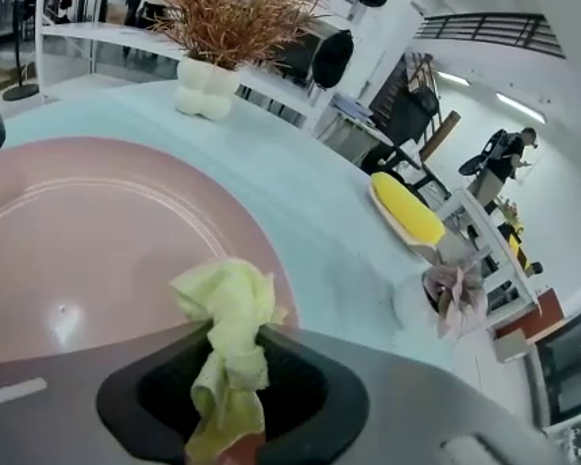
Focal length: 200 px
Operator: Tell me the depth offset from the surface at x=164, y=200 to the surface at x=306, y=226.
Robot: 9.0 centimetres
Operator: How far apart are the cloth at pixel x=226, y=327 and the surface at x=164, y=200 in real space, point to point?
Robot: 10.7 centimetres
Operator: Report the depth value at the cloth at pixel x=226, y=327.
Robot: 8.7 centimetres
Operator: Can you tell how far the surface at x=385, y=102 is from the camera?
Robot: 351.9 centimetres
Operator: which one closer to camera, the surface at x=152, y=106 or the surface at x=154, y=311?
Robot: The surface at x=154, y=311
Operator: How far off is the surface at x=229, y=396 from the surface at x=306, y=226?
Robot: 17.4 centimetres
Operator: depth of the surface at x=229, y=396
Robot: 7.8 centimetres
Operator: Let me know whether the surface at x=377, y=199 is farther from the camera than 56 centimetres.
Robot: Nope
